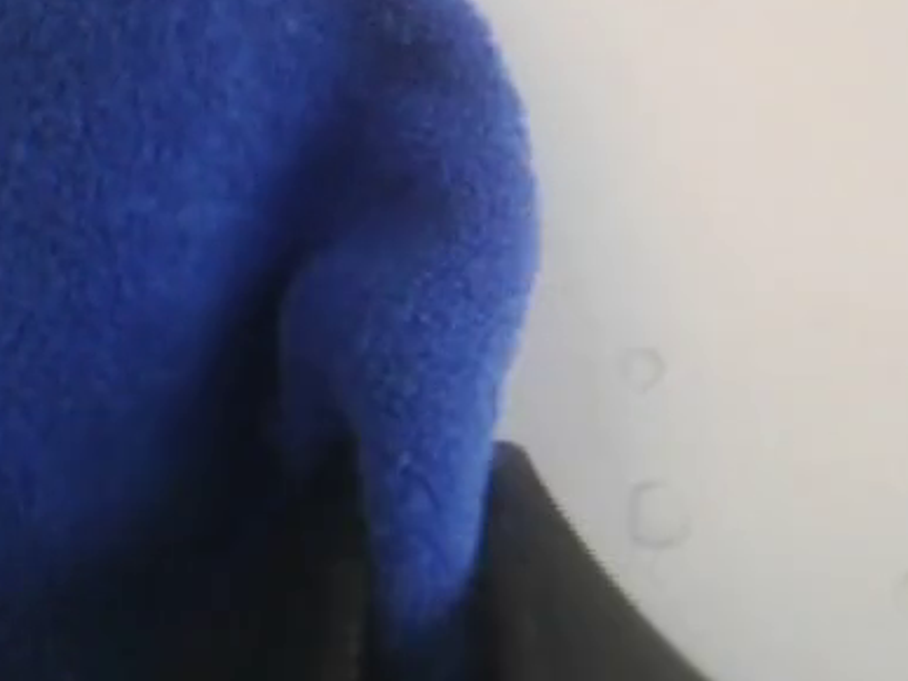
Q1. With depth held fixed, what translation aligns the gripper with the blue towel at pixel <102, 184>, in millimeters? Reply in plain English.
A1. Move 32 mm to the left and 38 mm up to align with the blue towel at pixel <102, 184>.

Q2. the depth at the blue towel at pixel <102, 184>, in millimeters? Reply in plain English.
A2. Approximately 113 mm.

